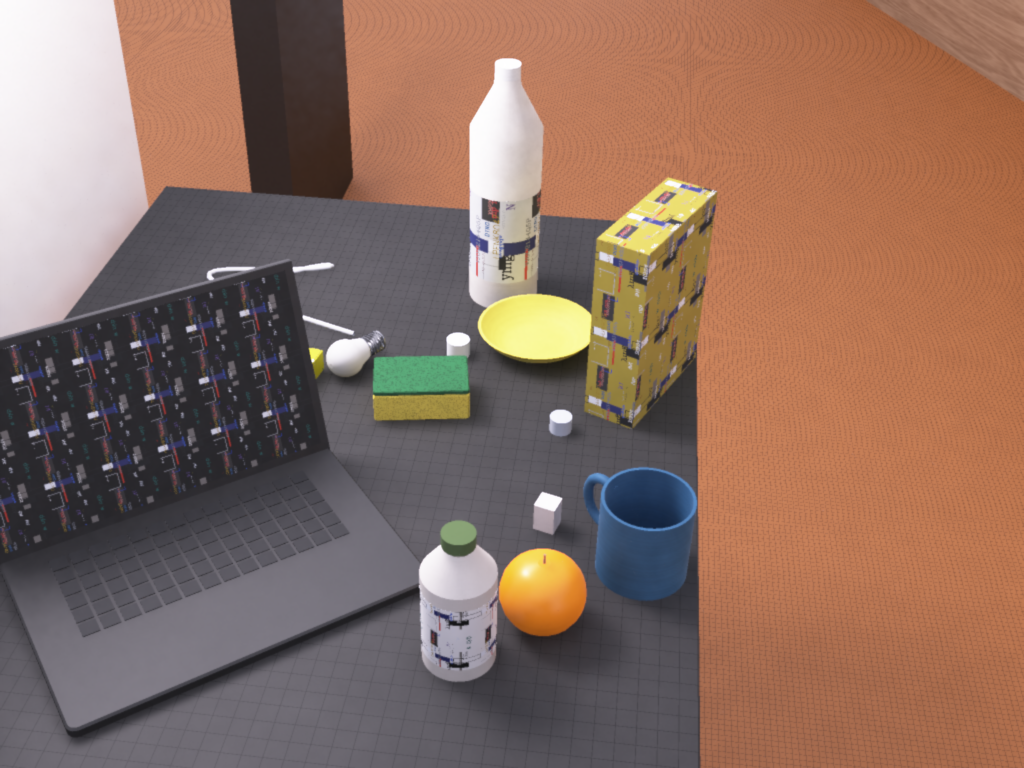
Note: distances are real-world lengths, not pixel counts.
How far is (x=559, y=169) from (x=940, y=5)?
6.365ft

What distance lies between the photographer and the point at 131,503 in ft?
3.970

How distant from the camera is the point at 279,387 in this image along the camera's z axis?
4.138ft

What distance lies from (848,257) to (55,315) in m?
2.422

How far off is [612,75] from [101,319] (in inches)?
141.11

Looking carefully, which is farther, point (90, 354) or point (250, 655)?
point (90, 354)

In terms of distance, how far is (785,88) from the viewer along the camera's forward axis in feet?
14.507

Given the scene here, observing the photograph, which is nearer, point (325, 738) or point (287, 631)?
point (325, 738)

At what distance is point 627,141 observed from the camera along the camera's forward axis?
158.41 inches

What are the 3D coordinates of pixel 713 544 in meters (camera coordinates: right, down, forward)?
(0.409, 0.325, 2.473)

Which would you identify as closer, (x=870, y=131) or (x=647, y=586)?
(x=647, y=586)

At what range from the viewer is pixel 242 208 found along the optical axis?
1.769 meters

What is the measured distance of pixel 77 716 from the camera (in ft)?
3.336

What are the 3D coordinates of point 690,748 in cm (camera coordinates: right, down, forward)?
(14.9, 30.5, 102.0)

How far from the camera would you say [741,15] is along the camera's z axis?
5.044 m

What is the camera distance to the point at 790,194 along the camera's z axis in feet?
12.273

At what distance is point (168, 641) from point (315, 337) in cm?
51.0

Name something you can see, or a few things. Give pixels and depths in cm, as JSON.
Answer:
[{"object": "box", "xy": [648, 300], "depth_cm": 127.6}, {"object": "bowl", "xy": [536, 328], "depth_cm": 152.4}]
